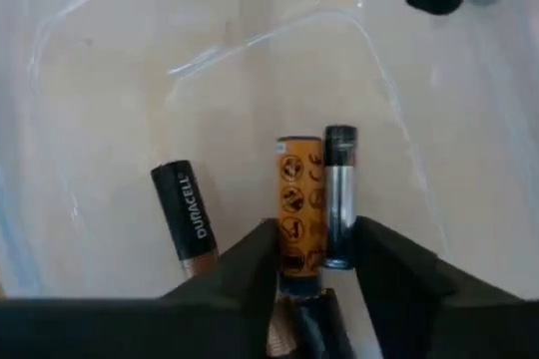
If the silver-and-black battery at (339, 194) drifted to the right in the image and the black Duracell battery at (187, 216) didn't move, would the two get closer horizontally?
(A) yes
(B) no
(B) no
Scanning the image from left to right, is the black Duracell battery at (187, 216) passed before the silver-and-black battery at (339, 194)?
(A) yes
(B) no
(A) yes
